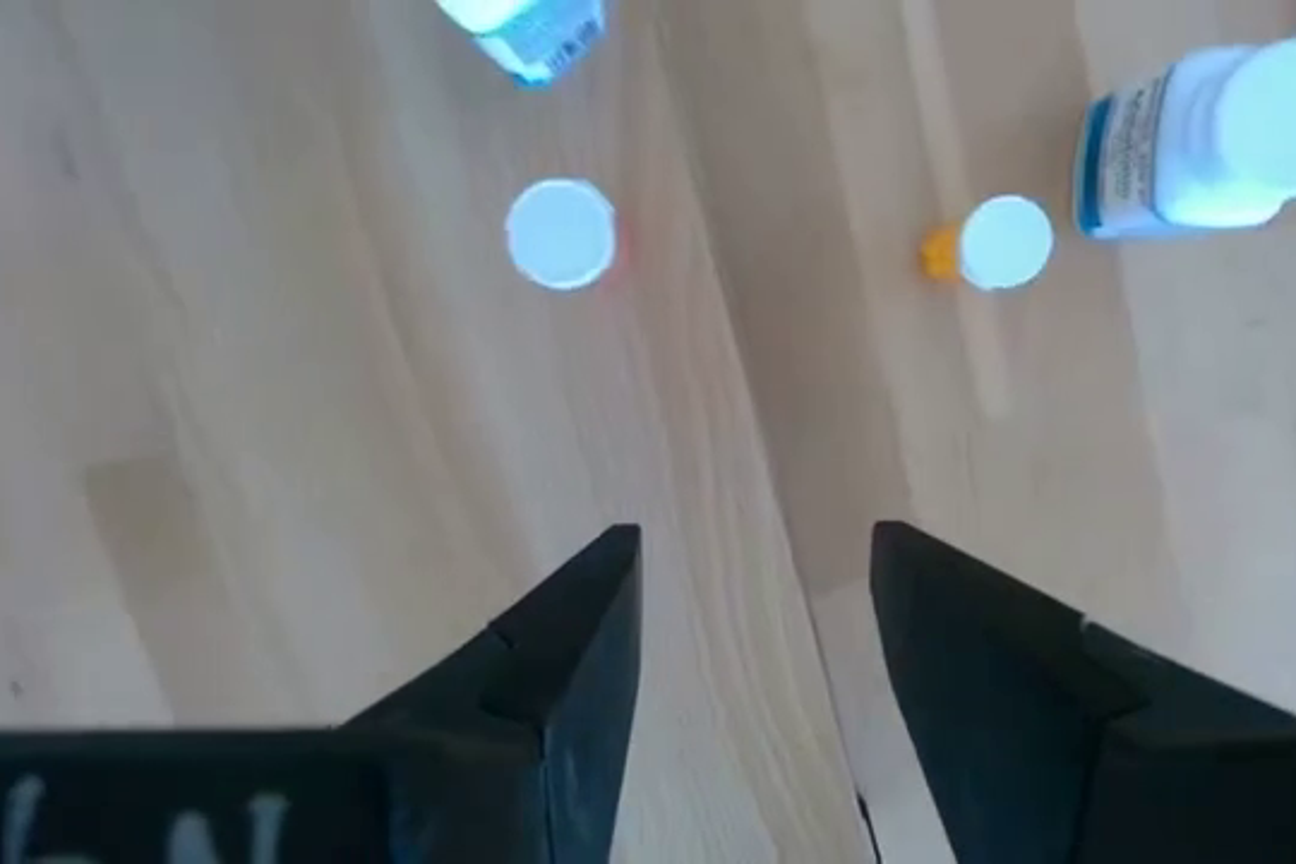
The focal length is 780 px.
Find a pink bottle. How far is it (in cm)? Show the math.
Pixel: (558, 236)
Opposite edges: (561, 178), (561, 289)
Size in the image = 289 − 178 = 111 px
Actual size ≈ 2.7 cm
Distance = focal length × actual size ÷ size in the image = 780 × 2.7 ÷ 111 = 19.0 cm
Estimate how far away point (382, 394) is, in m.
0.266
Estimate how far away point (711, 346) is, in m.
0.256
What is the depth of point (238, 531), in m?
0.276
